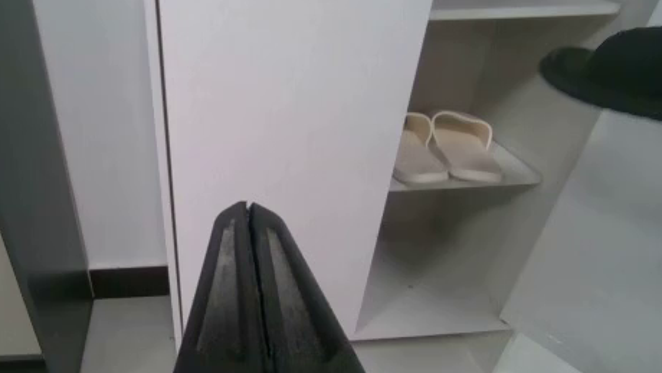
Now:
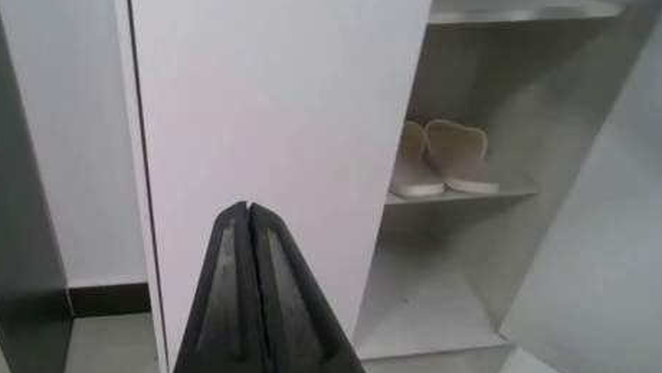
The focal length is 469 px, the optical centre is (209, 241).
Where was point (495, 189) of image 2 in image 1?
[498, 178]
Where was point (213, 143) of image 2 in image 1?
[228, 130]
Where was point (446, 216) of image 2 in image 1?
[454, 207]
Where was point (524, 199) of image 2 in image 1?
[527, 189]
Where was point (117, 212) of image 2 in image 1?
[137, 198]
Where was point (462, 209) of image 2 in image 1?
[469, 199]
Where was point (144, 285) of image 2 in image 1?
[163, 269]
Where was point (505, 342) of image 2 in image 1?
[507, 327]
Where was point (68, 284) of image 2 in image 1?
[89, 266]
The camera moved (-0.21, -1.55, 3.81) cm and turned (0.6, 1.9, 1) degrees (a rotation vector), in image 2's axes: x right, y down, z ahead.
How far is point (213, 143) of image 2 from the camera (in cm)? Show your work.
Match in image 1: (228, 130)
Lens distortion: small
Corrected for the turn = (228, 130) rotated by (-0.6, -1.9, -1) degrees = (211, 135)
Disparity in y = 135 − 143 = -8 px, too small to triangulate
Estimated depth ≈ 41.6 cm
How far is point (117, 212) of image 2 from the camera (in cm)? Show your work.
Match in image 1: (137, 198)
Lens distortion: small
Corrected for the turn = (137, 198) rotated by (-0.6, -1.9, -1) degrees = (120, 204)
Disparity in y = 204 − 212 = -8 px, too small to triangulate
Estimated depth ≈ 74.8 cm
